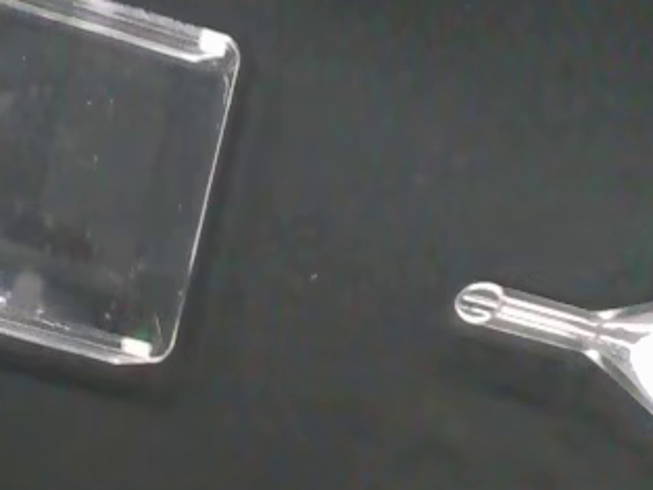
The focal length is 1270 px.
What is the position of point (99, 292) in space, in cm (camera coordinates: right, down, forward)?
(-5.8, 1.2, 32.1)

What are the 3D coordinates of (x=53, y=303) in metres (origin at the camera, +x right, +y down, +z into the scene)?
(-0.069, 0.015, 0.316)

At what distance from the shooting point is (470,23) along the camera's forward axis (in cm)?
38.3

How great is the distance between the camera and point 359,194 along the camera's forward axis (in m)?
0.353

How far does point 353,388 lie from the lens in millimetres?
333

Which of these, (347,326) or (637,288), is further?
(637,288)

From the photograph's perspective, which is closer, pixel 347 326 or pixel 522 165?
pixel 347 326

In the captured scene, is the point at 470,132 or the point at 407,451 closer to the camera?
the point at 407,451

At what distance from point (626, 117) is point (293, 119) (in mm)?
102

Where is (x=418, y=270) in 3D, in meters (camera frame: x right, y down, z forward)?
(0.025, 0.007, 0.350)

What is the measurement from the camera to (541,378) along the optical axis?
350 mm

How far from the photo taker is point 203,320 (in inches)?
12.88

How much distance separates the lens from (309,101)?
358 mm

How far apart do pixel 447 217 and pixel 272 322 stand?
0.199 ft

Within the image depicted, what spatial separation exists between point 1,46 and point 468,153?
133mm

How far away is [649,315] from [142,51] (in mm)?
154

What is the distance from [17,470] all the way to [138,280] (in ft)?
0.189

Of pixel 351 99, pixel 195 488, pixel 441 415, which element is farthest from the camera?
pixel 351 99

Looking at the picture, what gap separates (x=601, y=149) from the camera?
381 millimetres

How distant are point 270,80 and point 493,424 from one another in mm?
112

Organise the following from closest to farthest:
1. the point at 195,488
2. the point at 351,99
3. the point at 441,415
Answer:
1. the point at 195,488
2. the point at 441,415
3. the point at 351,99

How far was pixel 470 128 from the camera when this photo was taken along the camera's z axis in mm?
370

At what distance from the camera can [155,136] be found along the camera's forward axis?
340 mm
